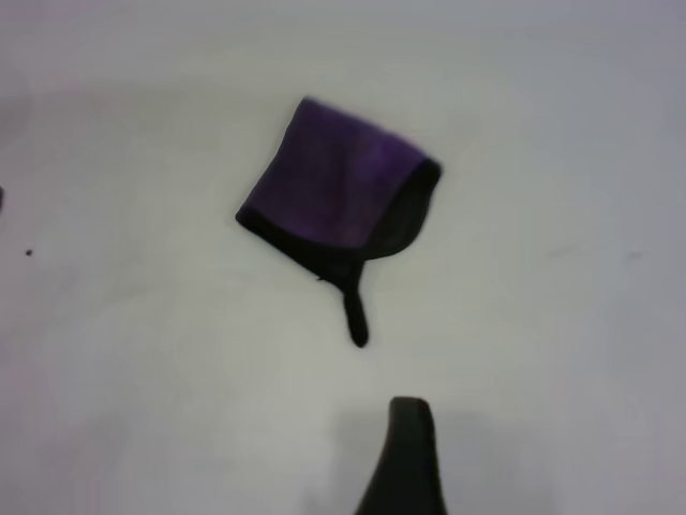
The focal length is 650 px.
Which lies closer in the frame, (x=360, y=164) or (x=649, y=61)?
(x=360, y=164)

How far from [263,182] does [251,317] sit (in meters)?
0.098

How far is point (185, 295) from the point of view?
455 mm

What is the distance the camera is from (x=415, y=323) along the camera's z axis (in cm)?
45.9

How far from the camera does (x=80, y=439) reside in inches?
16.79

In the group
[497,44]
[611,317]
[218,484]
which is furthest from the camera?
[497,44]

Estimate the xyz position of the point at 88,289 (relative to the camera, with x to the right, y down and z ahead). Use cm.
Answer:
(-17.2, 1.8, 45.3)

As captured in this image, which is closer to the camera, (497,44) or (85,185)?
(85,185)

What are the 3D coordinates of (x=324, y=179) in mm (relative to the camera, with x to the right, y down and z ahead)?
(-9, -61, 474)

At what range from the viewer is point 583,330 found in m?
0.464

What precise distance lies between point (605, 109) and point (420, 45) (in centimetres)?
15.3

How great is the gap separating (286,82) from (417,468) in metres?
0.448

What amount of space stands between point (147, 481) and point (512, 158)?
0.346 metres

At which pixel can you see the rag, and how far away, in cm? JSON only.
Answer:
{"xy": [333, 193], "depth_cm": 47.1}

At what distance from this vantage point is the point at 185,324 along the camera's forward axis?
0.450 meters

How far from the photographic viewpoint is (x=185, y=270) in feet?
1.509

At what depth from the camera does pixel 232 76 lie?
0.506m

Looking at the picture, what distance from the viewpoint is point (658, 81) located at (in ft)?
1.724
